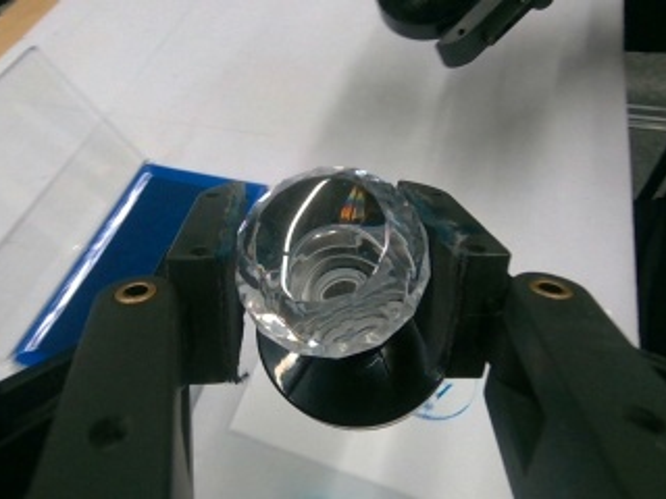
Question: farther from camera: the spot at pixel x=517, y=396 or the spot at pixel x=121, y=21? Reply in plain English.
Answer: Of the spot at pixel x=517, y=396 and the spot at pixel x=121, y=21, the more remote from the camera is the spot at pixel x=121, y=21.

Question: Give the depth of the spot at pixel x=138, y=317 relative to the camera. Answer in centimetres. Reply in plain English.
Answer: From the viewpoint of this photo, the spot at pixel x=138, y=317 is 6.8 centimetres away.

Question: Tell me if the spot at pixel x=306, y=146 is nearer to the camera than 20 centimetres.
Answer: No

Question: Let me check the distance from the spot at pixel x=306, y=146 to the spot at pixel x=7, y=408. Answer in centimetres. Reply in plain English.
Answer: Going straight from the spot at pixel x=306, y=146 to the spot at pixel x=7, y=408 covers 24.8 centimetres.

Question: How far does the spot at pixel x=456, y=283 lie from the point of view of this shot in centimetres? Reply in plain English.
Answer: The spot at pixel x=456, y=283 has a depth from the camera of 8.1 centimetres.

